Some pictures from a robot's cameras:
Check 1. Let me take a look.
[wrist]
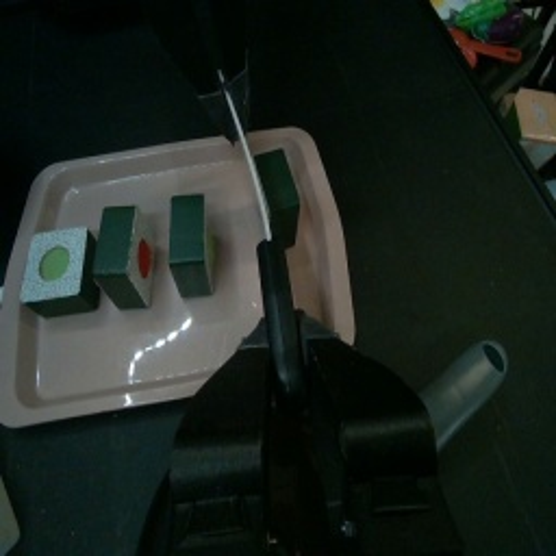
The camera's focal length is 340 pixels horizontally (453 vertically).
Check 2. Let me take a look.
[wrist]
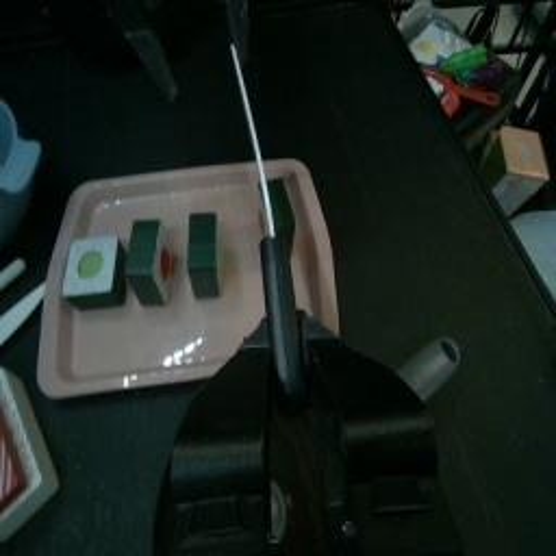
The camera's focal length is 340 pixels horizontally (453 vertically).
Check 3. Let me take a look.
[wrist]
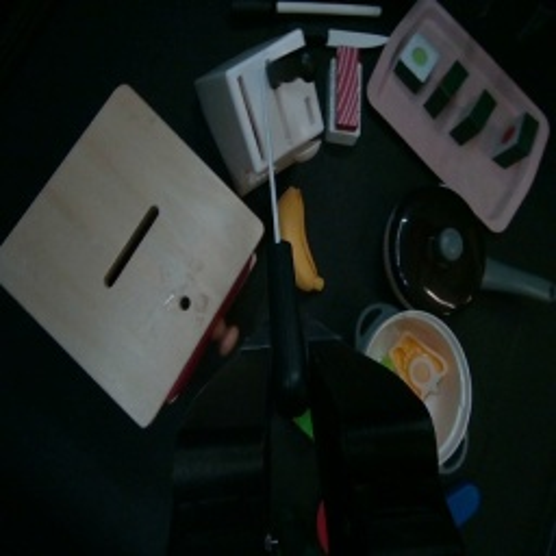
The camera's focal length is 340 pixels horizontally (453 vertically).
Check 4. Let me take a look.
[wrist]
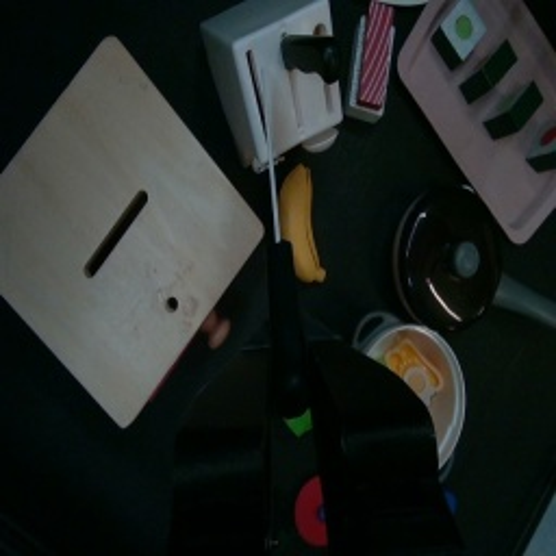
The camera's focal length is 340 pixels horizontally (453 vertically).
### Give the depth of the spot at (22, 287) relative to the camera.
Roughly 0.228m from the viewpoint.

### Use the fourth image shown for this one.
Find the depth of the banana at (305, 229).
Its depth is about 0.336m.

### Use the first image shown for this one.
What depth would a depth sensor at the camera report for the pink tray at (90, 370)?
The pink tray at (90, 370) sits about 0.213m away.

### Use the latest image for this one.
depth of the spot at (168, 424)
It's roughly 0.354m from the lens.

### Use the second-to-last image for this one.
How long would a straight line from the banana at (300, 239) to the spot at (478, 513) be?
approx 0.309m

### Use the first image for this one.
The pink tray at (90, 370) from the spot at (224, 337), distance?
Straight line: 0.086m.

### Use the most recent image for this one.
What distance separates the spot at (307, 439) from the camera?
0.370m from the camera.

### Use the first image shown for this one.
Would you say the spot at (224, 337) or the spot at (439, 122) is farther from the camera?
The spot at (439, 122), I'd say.

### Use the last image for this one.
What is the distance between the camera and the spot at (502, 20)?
The camera is 0.382m from the spot at (502, 20).

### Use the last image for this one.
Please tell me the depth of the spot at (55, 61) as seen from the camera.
Approximately 0.326m.

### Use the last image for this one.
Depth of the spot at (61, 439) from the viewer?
I'd estimate 0.342m.

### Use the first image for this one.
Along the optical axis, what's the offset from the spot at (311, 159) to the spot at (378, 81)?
The spot at (378, 81) is 0.045m farther back.

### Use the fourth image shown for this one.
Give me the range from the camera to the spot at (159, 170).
Around 0.236m.

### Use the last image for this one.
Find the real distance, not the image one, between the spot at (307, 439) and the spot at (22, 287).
Looks like 0.279m.

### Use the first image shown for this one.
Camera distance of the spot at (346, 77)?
0.310m or so.

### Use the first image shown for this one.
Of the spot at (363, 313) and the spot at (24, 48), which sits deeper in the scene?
The spot at (24, 48) is the more distant one.

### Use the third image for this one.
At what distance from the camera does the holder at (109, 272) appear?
Roughly 0.258m.

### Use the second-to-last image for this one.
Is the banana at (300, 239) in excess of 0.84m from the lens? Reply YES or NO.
NO

